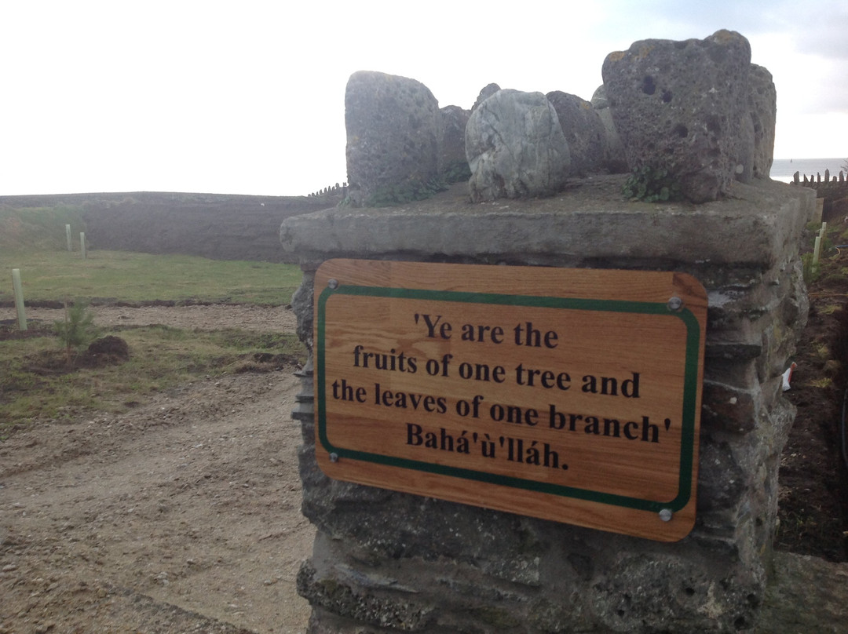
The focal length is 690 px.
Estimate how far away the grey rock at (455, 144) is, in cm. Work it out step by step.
Opposite edges: (454, 105), (454, 183)
Physical span: about 29.1 cm
Span in the image = 183 - 105 = 78 px
Distance from the camera = focal length * physical span / span in the image = 690 * 29.1 / 78 = 257.4 cm
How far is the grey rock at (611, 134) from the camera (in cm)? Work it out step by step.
Opposite edges: (597, 87), (619, 172)
Physical span: about 31.2 cm
Span in the image = sqrt((619 - 597)^2 + (172 - 87)^2) = 88 px
Distance from the camera = focal length * physical span / span in the image = 690 * 31.2 / 88 = 244.6 cm
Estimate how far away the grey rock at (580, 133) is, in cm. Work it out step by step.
Opposite edges: (558, 90), (585, 176)
Physical span: about 31.2 cm
Span in the image = sqrt((585 - 558)^2 + (176 - 90)^2) = 90 px
Distance from the camera = focal length * physical span / span in the image = 690 * 31.2 / 90 = 239.2 cm
